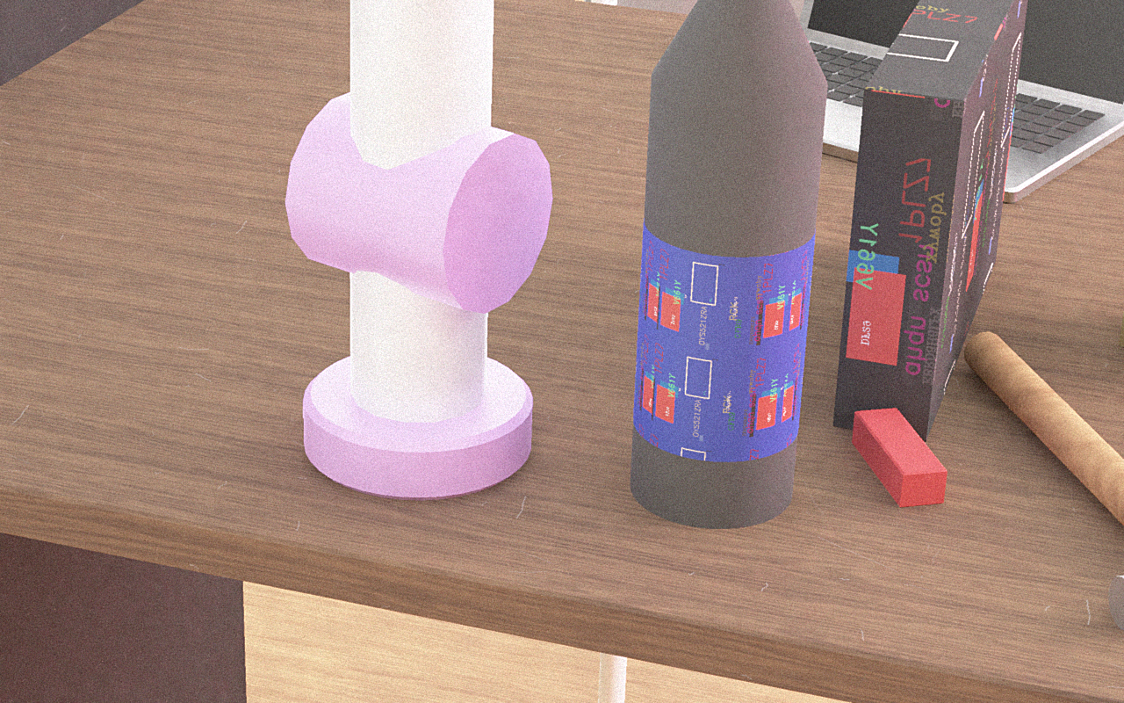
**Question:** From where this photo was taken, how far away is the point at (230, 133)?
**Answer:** 5.7 feet

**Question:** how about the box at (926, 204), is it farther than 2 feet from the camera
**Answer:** Yes

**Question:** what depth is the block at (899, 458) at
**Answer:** 4.1 feet

